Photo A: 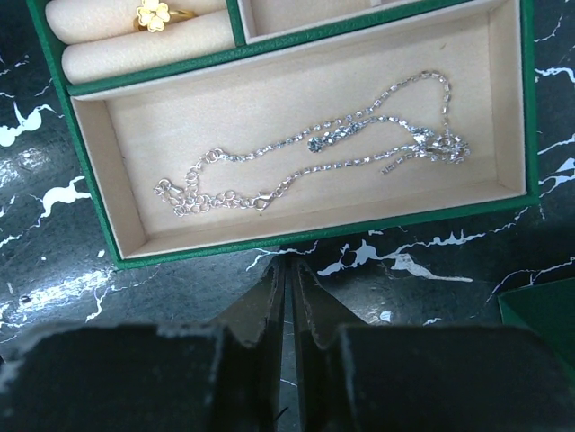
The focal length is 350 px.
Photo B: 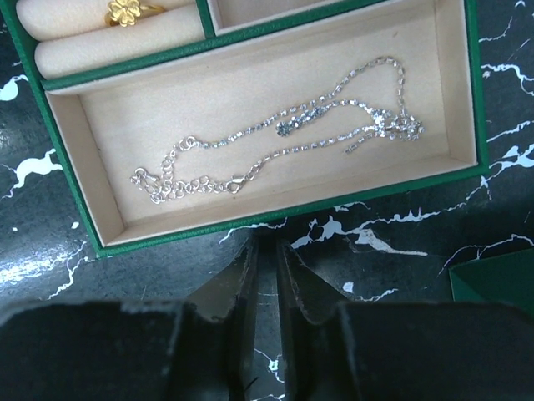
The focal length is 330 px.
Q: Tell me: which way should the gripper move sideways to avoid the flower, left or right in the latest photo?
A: right
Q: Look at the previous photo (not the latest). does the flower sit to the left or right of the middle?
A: left
